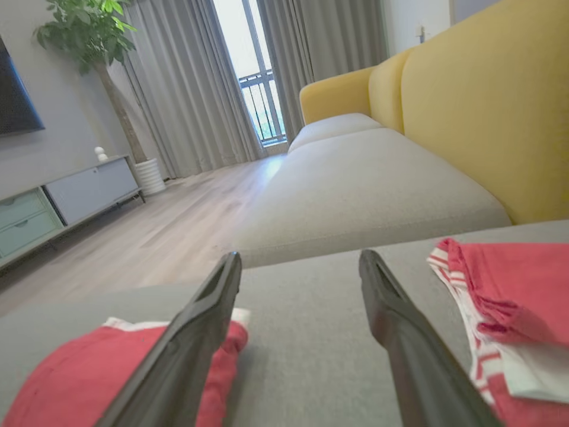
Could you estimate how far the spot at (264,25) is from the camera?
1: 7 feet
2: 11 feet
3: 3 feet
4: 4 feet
2: 11 feet
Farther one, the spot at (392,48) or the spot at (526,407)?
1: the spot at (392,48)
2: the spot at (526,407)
1: the spot at (392,48)
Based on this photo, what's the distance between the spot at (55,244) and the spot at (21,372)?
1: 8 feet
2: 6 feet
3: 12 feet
1: 8 feet
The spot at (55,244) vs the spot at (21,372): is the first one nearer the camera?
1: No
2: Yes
1: No
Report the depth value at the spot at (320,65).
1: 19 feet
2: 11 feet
2: 11 feet
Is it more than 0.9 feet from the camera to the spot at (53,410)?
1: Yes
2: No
2: No
